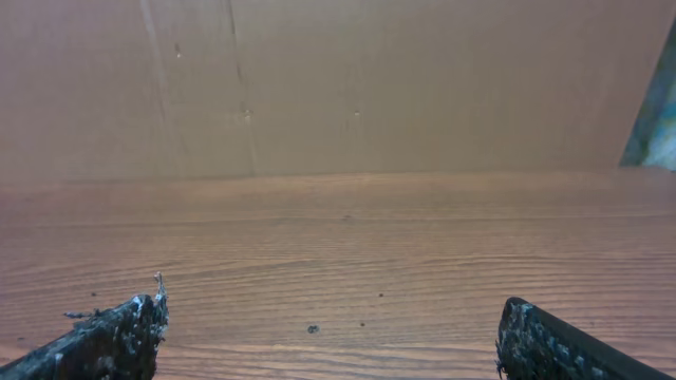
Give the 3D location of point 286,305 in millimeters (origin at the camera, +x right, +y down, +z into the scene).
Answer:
(-49, 117, 343)

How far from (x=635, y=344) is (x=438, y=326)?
15.6cm

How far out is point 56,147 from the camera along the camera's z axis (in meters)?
0.635

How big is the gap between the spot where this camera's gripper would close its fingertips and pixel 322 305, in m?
0.259

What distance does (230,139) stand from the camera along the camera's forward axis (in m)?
0.618

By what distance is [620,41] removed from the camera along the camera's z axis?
537 millimetres

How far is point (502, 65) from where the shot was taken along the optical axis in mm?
554

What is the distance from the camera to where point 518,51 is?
544mm

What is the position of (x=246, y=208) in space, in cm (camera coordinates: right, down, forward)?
(-13.7, 3.1, 53.0)

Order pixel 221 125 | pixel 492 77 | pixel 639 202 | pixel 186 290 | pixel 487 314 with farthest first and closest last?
pixel 221 125 > pixel 492 77 > pixel 639 202 > pixel 186 290 > pixel 487 314

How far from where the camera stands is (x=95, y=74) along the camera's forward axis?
1.895ft

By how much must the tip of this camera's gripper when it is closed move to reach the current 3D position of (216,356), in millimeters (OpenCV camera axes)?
(-103, 110, 200)

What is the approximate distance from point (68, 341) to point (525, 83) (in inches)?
25.66

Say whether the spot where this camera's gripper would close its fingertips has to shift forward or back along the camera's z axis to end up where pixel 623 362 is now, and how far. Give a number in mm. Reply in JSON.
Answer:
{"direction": "back", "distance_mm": 33}

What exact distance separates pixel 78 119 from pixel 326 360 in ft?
2.035

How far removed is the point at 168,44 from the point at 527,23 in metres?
0.570

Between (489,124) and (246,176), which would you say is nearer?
(489,124)

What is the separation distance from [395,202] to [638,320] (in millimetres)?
298

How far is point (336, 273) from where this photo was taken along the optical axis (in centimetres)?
38.2

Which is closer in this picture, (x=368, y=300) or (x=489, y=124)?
(x=368, y=300)

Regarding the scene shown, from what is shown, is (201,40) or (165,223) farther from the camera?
(201,40)

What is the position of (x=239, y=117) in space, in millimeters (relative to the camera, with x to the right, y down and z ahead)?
(-168, -124, 600)

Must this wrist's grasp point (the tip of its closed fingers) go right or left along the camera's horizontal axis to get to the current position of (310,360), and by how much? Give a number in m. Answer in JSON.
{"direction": "left", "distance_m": 0.021}

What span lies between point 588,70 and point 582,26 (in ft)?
0.231

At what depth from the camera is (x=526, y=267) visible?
0.373 m

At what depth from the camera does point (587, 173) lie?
57.6 cm

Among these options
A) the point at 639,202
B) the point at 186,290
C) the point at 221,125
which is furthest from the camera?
the point at 221,125
